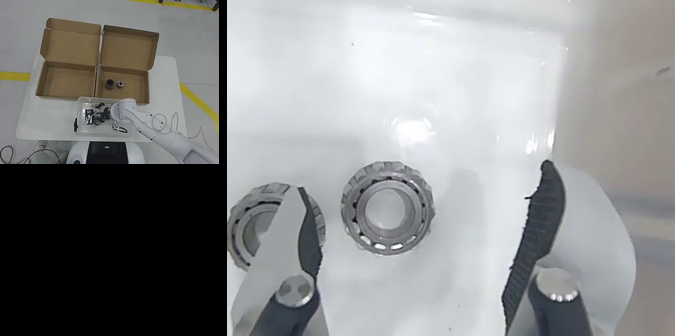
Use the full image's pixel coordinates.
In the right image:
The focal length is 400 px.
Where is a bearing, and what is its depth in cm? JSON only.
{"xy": [387, 218], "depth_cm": 16.1}
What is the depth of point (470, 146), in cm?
17.0
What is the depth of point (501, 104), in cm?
16.9
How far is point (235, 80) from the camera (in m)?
0.161
